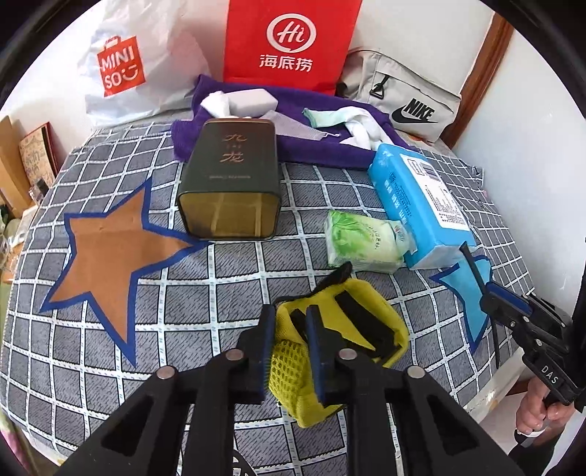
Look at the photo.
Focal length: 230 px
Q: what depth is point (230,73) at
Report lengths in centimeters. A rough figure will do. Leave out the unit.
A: 31
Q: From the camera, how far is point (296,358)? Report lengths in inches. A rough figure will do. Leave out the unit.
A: 4
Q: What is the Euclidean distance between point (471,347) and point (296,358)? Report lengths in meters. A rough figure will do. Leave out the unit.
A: 0.23
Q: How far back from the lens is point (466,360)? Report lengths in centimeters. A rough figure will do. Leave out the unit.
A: 17
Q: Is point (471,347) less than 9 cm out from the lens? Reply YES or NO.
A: NO.
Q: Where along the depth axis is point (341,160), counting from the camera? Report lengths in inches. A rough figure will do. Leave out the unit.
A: 11
